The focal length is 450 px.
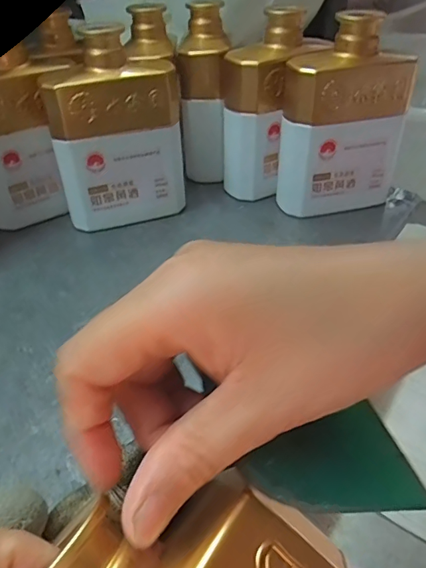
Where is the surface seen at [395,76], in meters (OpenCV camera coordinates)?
(0.149, -0.169, 0.369)

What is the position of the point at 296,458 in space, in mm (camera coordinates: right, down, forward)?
(26, 55, 143)

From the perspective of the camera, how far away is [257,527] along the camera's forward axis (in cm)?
14.2

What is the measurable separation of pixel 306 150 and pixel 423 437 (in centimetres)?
26.5

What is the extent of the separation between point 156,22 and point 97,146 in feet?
0.479

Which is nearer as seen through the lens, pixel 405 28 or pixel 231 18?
pixel 231 18

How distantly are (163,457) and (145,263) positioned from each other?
0.274 metres

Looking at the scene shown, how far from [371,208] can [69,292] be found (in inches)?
11.80

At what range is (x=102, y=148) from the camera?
1.272ft

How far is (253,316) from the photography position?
128 millimetres

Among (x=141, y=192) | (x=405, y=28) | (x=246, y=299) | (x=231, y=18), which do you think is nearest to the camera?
(x=246, y=299)

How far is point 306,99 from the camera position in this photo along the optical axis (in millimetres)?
375

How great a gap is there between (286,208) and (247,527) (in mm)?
350

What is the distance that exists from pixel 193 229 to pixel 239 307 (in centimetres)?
31.9

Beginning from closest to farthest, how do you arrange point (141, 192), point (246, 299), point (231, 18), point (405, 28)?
point (246, 299)
point (141, 192)
point (231, 18)
point (405, 28)

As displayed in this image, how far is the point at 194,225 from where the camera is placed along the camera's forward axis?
44.5 cm

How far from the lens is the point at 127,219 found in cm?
43.7

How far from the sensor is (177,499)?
131 millimetres

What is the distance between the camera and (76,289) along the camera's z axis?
0.368 m

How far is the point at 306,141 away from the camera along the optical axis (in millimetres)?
393

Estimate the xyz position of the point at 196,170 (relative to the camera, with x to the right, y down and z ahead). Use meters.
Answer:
(-0.019, -0.125, 0.500)

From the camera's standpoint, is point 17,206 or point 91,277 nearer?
point 91,277

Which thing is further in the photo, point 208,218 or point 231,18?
point 231,18
